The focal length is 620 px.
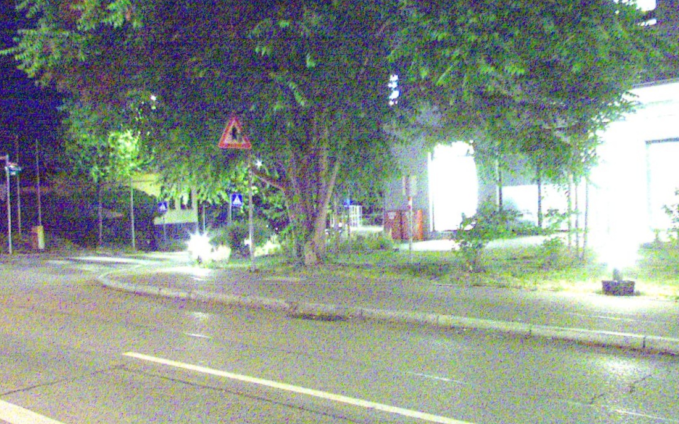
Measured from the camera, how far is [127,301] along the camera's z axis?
1008 centimetres

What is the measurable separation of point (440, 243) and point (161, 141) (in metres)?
11.6

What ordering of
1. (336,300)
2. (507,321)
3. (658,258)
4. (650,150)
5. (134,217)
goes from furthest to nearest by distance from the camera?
(134,217) > (650,150) > (658,258) > (336,300) > (507,321)

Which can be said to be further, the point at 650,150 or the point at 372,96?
the point at 650,150

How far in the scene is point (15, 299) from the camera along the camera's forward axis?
33.9 ft

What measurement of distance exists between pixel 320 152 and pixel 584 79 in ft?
16.8

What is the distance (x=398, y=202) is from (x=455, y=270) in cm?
1376

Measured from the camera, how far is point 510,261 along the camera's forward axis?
1353 cm

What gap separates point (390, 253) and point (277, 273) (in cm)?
606

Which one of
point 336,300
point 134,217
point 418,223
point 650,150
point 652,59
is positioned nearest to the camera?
point 336,300

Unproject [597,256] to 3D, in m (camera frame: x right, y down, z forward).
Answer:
(5.53, 0.95, 14.19)

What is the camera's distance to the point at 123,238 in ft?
123

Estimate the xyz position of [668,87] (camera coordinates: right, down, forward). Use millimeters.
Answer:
(8618, -3211, 17611)

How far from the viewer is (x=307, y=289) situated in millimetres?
10184

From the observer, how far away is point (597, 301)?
8591 mm

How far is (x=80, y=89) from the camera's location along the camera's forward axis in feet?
36.2

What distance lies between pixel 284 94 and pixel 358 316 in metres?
3.48

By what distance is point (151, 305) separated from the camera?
378 inches

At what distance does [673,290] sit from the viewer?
937 centimetres

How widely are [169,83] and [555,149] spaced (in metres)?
7.24

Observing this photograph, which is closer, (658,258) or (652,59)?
(652,59)

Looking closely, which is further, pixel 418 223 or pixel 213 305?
pixel 418 223

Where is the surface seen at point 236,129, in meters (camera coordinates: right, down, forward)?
(-2.07, -1.59, 12.09)
